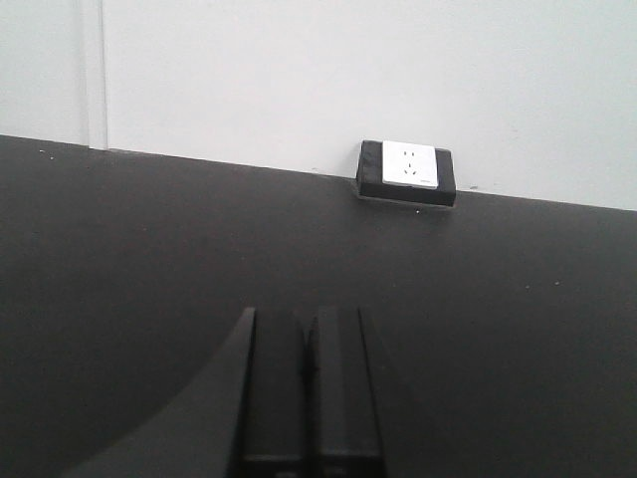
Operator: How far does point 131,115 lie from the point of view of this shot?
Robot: Point 131,115 is at a depth of 0.808m.
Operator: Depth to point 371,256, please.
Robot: The picture puts point 371,256 at a depth of 0.572m.
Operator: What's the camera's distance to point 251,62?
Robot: Along the camera's viewing axis, point 251,62 is 0.772m out.
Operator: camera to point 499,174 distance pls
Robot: Point 499,174 appears at a camera distance of 0.836m.
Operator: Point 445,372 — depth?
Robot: Measured from the camera, point 445,372 is 0.396m away.
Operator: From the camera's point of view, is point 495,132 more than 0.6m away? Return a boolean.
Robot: true
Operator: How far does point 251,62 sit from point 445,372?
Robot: Point 251,62 lies at a distance from point 445,372 of about 0.562m.
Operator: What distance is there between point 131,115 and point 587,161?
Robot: The distance separating point 131,115 and point 587,161 is roughly 0.757m.
